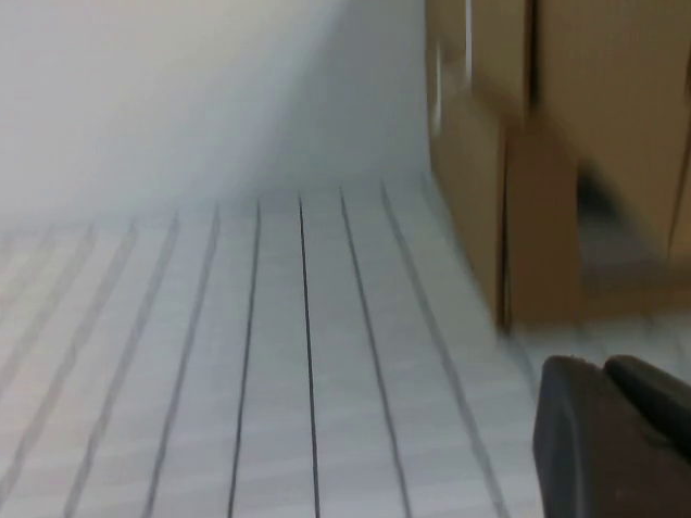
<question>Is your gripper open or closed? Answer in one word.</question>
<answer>Closed</answer>
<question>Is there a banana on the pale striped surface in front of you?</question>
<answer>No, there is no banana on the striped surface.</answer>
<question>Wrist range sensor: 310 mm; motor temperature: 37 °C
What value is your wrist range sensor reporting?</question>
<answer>310 mm</answer>
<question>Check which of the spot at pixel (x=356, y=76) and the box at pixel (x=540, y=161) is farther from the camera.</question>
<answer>spot at pixel (x=356, y=76)</answer>
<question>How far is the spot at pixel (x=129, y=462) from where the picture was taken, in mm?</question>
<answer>411</answer>
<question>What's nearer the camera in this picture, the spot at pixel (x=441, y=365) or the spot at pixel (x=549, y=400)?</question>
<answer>spot at pixel (x=549, y=400)</answer>
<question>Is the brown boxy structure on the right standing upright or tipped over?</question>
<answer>The brown boxy structure is standing upright.</answer>
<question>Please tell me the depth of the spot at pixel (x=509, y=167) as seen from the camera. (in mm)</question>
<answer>437</answer>
